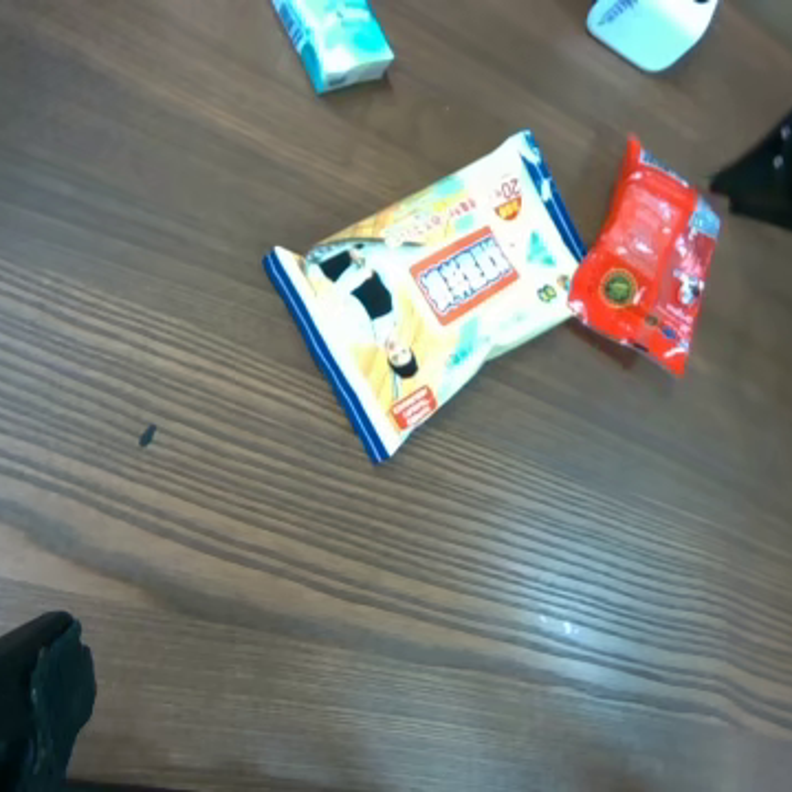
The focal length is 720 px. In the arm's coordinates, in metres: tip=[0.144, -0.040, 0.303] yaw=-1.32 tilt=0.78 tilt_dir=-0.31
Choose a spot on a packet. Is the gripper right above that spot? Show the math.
Packet: pixel (430, 287)
Going straight down, the gripper lands at: (160, 555)
Error right in the image: about 0.140 m
Error up in the image: about 0.161 m
Image right, in the arm's axes = (cos(yaw), sin(yaw)) = (cos(-1.32), sin(-1.32)) = (0.248, -0.969)
Image up, in the arm's axes = (-sin(yaw), cos(yaw)) = (0.969, 0.248)
Move = error right * image right + error up * image up = 0.140 * (0.248, -0.969) + 0.161 * (0.969, 0.248) = (0.191, -0.096) m
Target = tip + move = (0.144, -0.040) + (0.191, -0.096) = (0.335, -0.136) m
Length of the move = sqrt(0.191^2 + (-0.096)^2) = 0.214 m
Lined up (within 0.02 m)? 0.214 >= 0.02, so no
